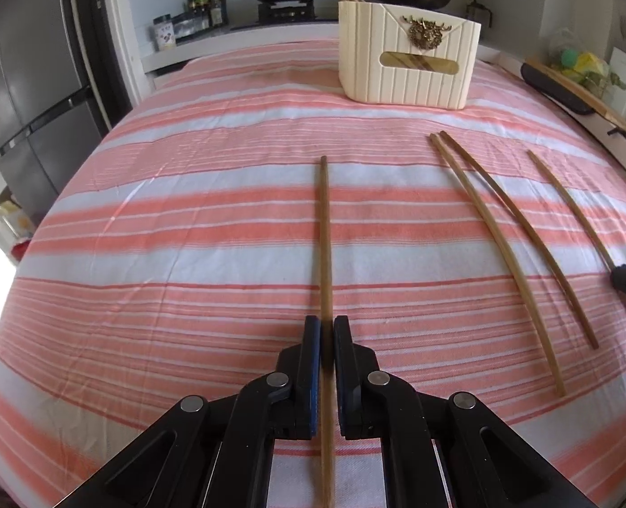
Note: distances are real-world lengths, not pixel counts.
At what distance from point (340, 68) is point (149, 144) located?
0.853 ft

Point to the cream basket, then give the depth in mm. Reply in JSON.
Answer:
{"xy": [409, 63], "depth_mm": 239}

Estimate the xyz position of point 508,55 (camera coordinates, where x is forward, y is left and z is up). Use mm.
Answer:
(476, -541, 562)

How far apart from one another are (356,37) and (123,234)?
0.950 feet

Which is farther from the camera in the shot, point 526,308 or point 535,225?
point 535,225

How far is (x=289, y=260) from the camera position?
151 millimetres

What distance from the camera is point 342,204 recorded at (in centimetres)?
17.7

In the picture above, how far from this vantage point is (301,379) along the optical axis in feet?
0.252

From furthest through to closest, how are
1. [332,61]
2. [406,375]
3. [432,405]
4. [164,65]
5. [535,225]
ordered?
[164,65]
[332,61]
[535,225]
[406,375]
[432,405]

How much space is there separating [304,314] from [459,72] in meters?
0.318

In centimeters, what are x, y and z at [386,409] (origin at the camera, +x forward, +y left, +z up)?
(6.3, -1.9, -4.1)

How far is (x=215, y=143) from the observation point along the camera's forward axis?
9.26 inches

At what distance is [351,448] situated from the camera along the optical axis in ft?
0.298

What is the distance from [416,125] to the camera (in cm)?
24.1

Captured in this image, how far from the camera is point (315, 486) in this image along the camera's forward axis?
0.081 m

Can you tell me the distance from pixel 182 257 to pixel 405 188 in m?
0.156

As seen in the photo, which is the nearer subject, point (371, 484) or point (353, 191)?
point (371, 484)

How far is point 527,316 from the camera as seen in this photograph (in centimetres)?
11.9
